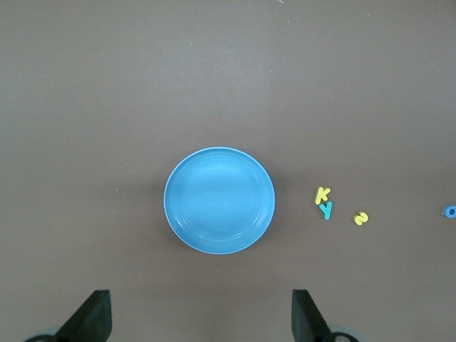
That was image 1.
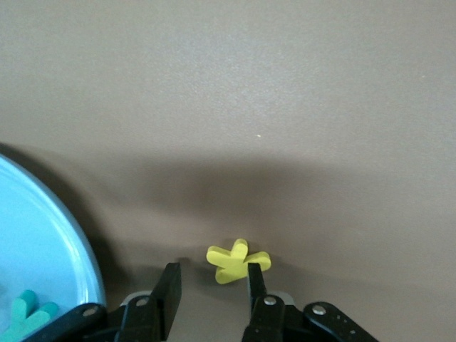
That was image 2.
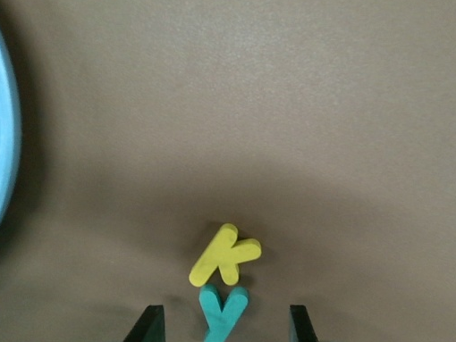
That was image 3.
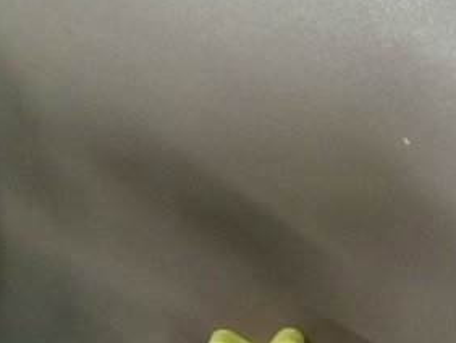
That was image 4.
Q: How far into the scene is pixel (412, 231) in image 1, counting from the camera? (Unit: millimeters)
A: 590 mm
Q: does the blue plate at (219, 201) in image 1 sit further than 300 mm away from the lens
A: Yes
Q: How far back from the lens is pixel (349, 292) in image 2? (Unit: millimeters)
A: 166 mm
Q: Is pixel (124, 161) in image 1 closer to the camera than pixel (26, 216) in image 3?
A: No
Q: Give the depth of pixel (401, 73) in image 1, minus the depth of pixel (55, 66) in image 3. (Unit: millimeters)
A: 380 mm
